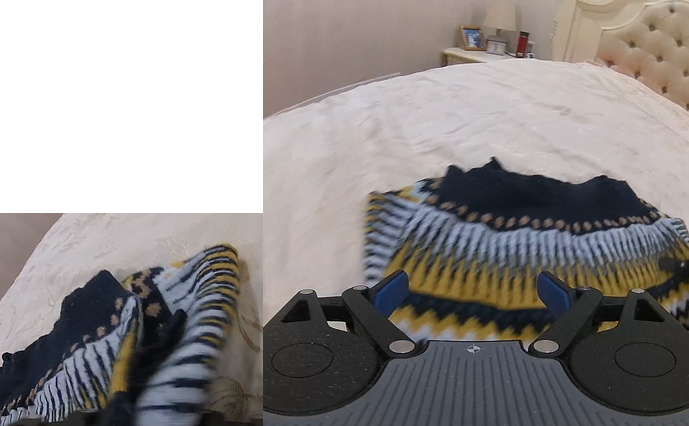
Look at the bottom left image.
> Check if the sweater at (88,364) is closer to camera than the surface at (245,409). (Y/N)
N
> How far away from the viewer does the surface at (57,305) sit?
32.1 centimetres
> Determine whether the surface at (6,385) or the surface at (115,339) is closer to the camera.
The surface at (115,339)
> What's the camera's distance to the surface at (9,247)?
120.8 centimetres
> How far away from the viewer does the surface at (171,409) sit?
8.6 centimetres
